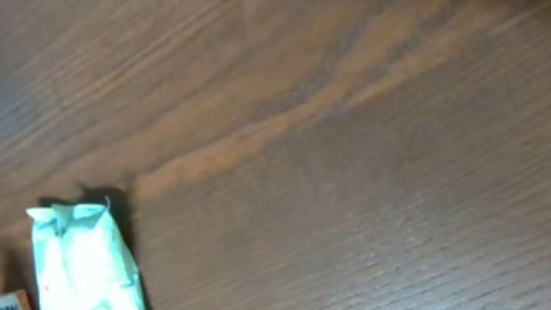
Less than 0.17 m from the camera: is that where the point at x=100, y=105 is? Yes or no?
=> no
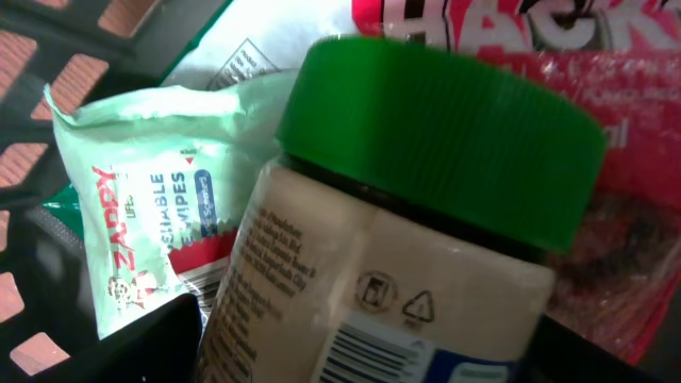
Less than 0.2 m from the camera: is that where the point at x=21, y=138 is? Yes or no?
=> yes
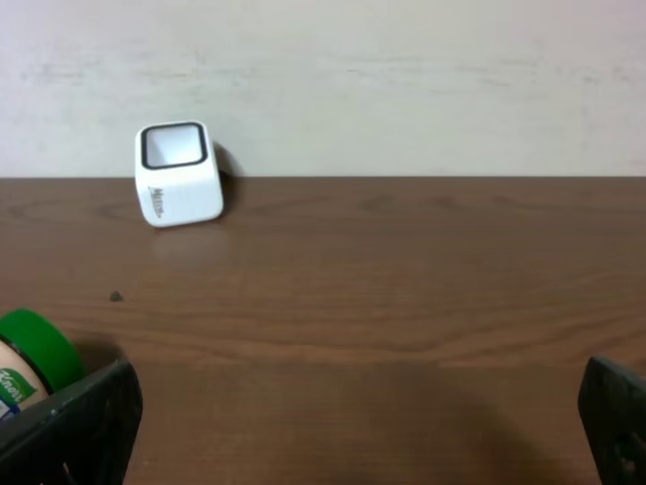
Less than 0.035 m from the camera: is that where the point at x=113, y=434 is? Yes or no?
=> no
